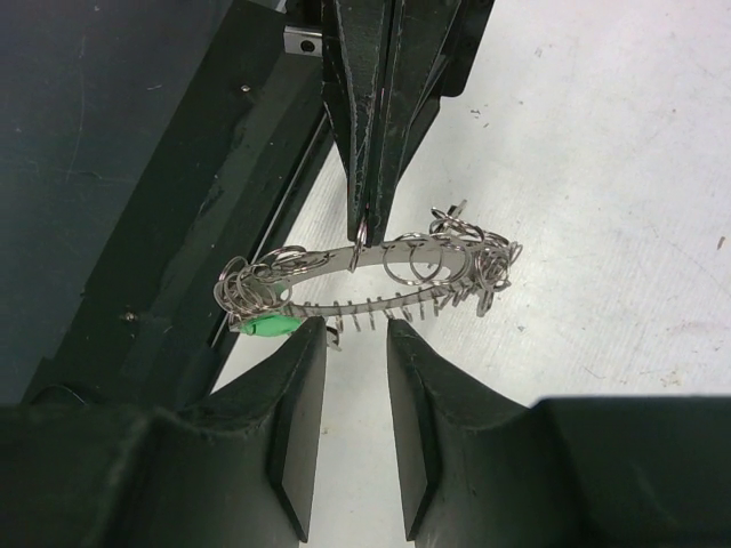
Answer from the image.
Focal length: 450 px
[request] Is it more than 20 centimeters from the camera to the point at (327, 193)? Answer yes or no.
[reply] yes
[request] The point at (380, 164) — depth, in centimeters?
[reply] It's 14.5 centimeters away.
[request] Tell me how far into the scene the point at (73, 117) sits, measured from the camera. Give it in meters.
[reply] Approximately 0.448 meters.
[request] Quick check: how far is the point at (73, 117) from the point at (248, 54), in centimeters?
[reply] Estimated: 18.8 centimeters.
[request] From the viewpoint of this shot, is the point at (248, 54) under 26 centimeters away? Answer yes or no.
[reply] no
